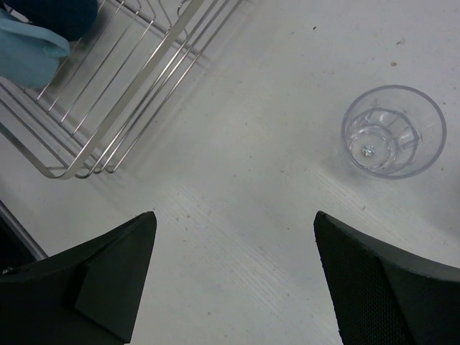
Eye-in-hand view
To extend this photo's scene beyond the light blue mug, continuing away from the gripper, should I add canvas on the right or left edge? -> left
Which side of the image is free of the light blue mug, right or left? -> right
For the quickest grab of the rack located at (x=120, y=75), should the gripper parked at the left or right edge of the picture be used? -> left
